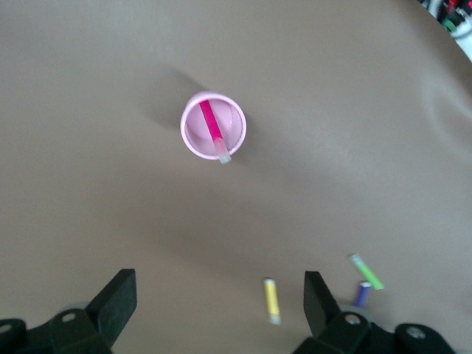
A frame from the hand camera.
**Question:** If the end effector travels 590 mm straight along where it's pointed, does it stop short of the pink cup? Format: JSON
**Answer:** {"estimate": false}

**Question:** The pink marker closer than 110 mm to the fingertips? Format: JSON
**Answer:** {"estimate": false}

